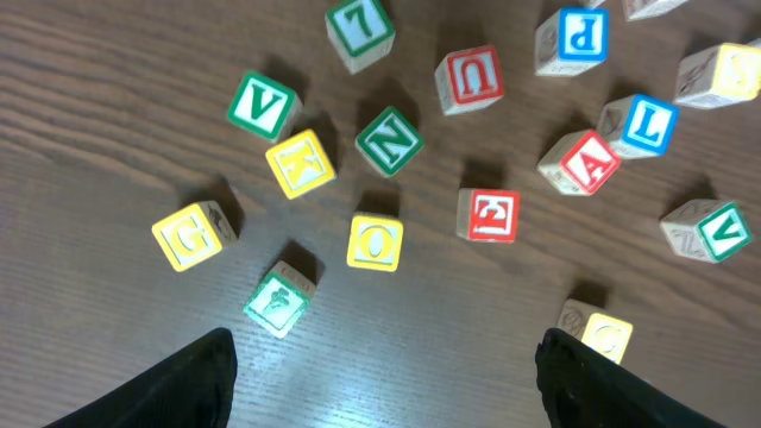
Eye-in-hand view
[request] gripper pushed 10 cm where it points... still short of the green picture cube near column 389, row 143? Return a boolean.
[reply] True
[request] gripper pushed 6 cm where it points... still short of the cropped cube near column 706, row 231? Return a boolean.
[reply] True
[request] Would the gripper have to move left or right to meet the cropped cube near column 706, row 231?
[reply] Right
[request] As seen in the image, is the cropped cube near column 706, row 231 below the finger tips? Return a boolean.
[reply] False
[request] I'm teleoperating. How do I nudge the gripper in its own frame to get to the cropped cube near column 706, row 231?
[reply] 20.4 cm to the right, then 4.3 cm down, then 14.1 cm forward
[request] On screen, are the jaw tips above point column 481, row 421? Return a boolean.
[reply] True
